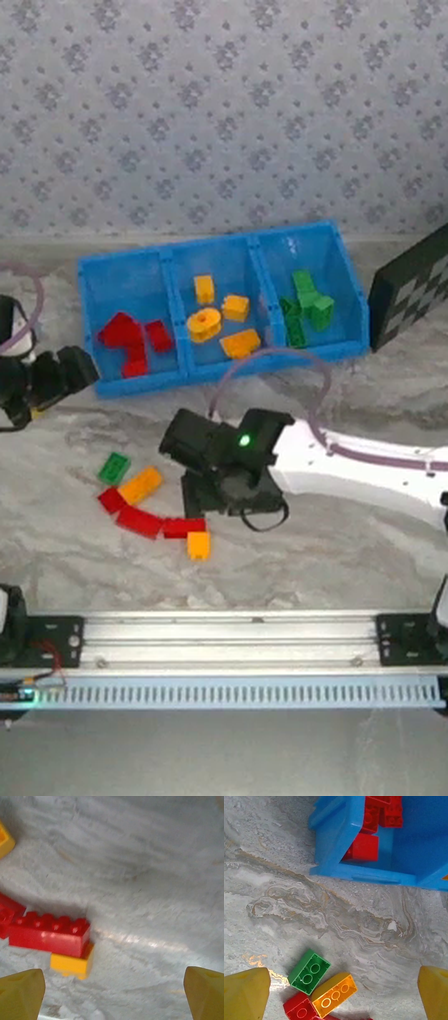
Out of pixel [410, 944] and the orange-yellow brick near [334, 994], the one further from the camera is pixel [410, 944].
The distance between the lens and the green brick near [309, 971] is 23.3 cm.
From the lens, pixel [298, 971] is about 22.7 cm away.
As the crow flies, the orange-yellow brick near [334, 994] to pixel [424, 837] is 24.7 cm.
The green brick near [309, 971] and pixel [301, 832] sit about 17.4 cm from each other.
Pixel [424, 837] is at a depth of 23.8 cm.
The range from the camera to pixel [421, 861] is 24.0 cm.
